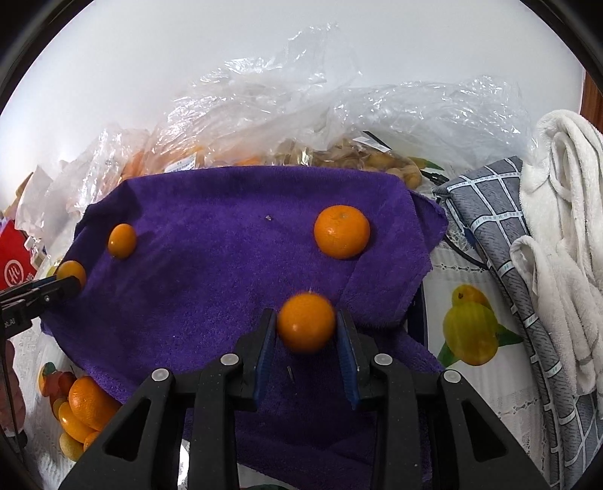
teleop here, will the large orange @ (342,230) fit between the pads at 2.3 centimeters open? no
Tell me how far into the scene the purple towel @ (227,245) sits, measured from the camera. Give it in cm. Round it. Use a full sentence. Judging by eye, the purple towel @ (227,245) is 18 centimeters from the camera.
